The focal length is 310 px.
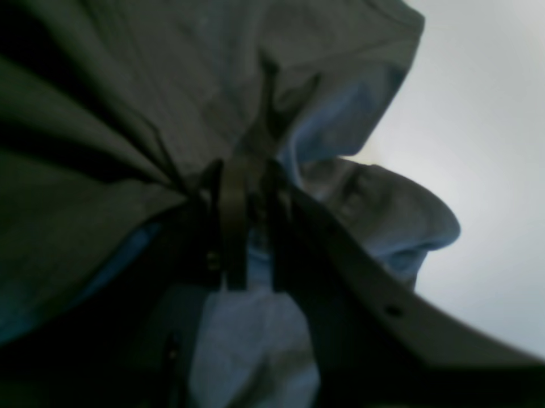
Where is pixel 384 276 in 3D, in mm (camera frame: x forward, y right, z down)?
(66, 23, 15)

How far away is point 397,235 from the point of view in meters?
0.147

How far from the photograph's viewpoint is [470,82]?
222 millimetres

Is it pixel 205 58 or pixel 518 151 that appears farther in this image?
pixel 518 151

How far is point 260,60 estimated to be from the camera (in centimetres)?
13.3

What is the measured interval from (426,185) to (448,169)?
0.025 metres

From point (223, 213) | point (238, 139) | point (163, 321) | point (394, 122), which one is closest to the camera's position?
point (163, 321)

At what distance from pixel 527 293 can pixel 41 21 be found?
326 mm

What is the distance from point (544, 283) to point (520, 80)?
159 millimetres

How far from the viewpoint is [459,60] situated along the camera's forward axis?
21.7 centimetres

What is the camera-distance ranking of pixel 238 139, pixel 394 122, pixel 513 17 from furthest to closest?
pixel 513 17, pixel 394 122, pixel 238 139

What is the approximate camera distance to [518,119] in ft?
0.819

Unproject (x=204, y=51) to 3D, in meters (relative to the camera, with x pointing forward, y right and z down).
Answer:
(0.123, -0.028, -0.061)

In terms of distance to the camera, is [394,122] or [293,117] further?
[394,122]

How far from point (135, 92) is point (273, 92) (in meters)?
0.055

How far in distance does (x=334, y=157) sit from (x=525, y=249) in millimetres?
194

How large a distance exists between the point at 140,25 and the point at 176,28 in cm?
1.3

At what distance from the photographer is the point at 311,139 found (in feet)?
0.447

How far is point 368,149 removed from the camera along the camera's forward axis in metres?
0.164

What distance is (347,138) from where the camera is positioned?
149mm

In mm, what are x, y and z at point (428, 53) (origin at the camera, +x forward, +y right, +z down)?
(201, 97, -94)

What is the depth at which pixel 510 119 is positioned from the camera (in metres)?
0.243

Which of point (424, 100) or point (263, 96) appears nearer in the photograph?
point (263, 96)
